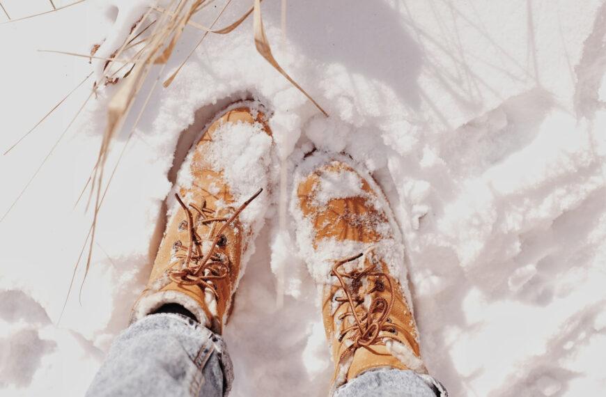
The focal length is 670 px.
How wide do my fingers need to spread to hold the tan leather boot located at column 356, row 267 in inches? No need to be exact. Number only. 4
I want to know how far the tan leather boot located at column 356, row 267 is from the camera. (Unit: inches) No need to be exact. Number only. 30
